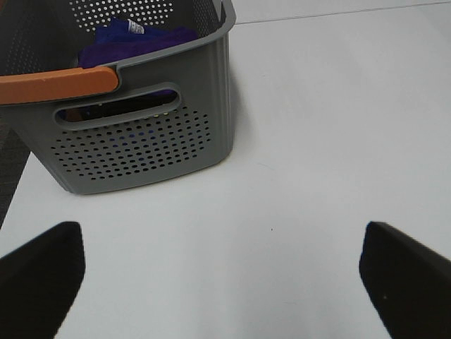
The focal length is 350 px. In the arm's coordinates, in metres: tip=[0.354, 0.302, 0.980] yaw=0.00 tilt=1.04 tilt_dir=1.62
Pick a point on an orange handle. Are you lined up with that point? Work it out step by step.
Orange handle: pixel (56, 83)
Where the gripper would land, going straight down: below the picture
Error right in the picture ≈ -0.142 m
Error up in the picture ≈ 0.176 m
Picture right, in the arm's axes = (cos(yaw), sin(yaw)) = (cos(0.00), sin(0.00)) = (1.000, 0.000)
Picture up, in the arm's axes = (-sin(yaw), cos(yaw)) = (0.000, 1.000)
Move = error right × picture right + error up × picture up = -0.142 × (1.000, 0.000) + 0.176 × (0.000, 1.000) = (-0.142, 0.176) m
New position = tip + move = (0.354, 0.302) + (-0.142, 0.176) = (0.212, 0.478) m
Length of the move = √((-0.142)² + 0.176²) = 0.226 m
Lined up (within 0.02 m)? 0.226 ≥ 0.02, so no
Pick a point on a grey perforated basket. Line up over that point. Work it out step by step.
Grey perforated basket: pixel (140, 140)
Where the gripper would land, going straight down: below the picture
Error right in the picture ≈ -0.100 m
Error up in the picture ≈ 0.196 m
Picture right, in the arm's axes = (cos(yaw), sin(yaw)) = (cos(0.00), sin(0.00)) = (1.000, 0.000)
Picture up, in the arm's axes = (-sin(yaw), cos(yaw)) = (0.000, 1.000)
Move = error right × picture right + error up × picture up = -0.100 × (1.000, 0.000) + 0.196 × (0.000, 1.000) = (-0.100, 0.196) m
New position = tip + move = (0.354, 0.302) + (-0.100, 0.196) = (0.254, 0.498) m
Length of the move = √((-0.100)² + 0.196²) = 0.220 m
Lined up to begin with (within 0.02 m)? 0.220 ≥ 0.02, so no
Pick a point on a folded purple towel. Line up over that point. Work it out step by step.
Folded purple towel: pixel (118, 51)
Where the gripper would land, going straight down: below the picture
Error right in the picture ≈ -0.162 m
Error up in the picture ≈ 0.380 m
Picture right, in the arm's axes = (cos(yaw), sin(yaw)) = (cos(0.00), sin(0.00)) = (1.000, 0.000)
Picture up, in the arm's axes = (-sin(yaw), cos(yaw)) = (0.000, 1.000)
Move = error right × picture right + error up × picture up = -0.162 × (1.000, 0.000) + 0.380 × (0.000, 1.000) = (-0.162, 0.380) m
New position = tip + move = (0.354, 0.302) + (-0.162, 0.380) = (0.192, 0.682) m
Length of the move = √((-0.162)² + 0.380²) = 0.413 m
Lined up to begin with (within 0.02 m)? 0.413 ≥ 0.02, so no
